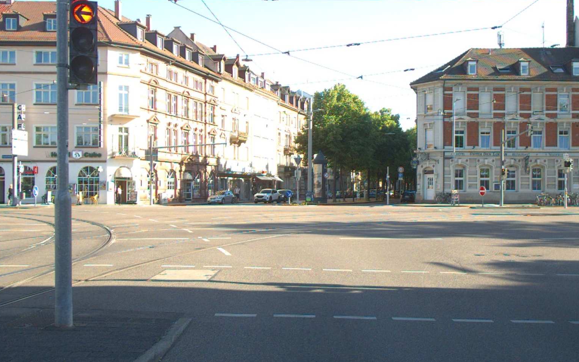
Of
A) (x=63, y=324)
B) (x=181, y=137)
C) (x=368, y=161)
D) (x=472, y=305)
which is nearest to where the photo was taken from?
(x=63, y=324)

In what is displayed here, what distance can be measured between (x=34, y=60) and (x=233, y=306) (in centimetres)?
5704

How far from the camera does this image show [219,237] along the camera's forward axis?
54.9ft

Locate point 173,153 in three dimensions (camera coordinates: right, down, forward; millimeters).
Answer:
(-12513, -2808, 66303)

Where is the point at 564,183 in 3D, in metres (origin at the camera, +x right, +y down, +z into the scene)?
(26.27, 0.19, 57.32)

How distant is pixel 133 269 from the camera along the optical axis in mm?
10344

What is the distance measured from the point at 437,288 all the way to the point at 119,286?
4559 mm

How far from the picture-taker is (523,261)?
12132 mm

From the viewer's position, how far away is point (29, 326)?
6.27 meters

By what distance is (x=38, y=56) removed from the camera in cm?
5866

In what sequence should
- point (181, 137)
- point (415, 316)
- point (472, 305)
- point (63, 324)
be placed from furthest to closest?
point (181, 137) > point (472, 305) > point (415, 316) > point (63, 324)

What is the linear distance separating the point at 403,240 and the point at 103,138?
4669 cm

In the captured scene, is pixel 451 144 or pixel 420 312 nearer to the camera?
pixel 420 312

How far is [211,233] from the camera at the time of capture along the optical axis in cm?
1808

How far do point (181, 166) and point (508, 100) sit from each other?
115ft

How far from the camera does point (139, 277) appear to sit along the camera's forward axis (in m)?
9.38

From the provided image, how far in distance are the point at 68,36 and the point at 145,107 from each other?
2212 inches

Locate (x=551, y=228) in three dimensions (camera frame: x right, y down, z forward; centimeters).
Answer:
(899, 155, 2052)

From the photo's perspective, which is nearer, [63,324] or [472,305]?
[63,324]

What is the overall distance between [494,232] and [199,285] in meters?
12.6

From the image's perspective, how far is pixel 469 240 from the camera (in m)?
16.5

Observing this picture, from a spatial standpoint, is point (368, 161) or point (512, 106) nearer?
point (512, 106)

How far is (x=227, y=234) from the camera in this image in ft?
57.0
